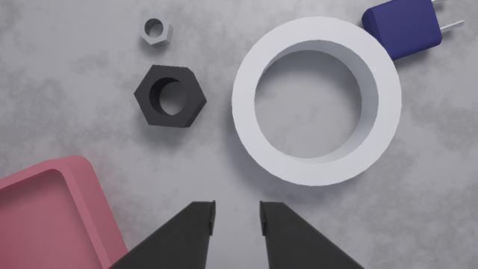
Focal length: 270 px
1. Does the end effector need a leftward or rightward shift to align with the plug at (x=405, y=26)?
right
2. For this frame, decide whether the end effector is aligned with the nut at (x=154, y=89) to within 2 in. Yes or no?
no
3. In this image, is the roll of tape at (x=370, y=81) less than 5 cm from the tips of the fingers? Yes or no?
no
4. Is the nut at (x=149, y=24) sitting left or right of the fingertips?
left
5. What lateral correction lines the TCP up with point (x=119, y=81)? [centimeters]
8.4 cm to the left
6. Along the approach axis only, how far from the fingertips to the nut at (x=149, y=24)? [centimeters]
approx. 9.9 cm
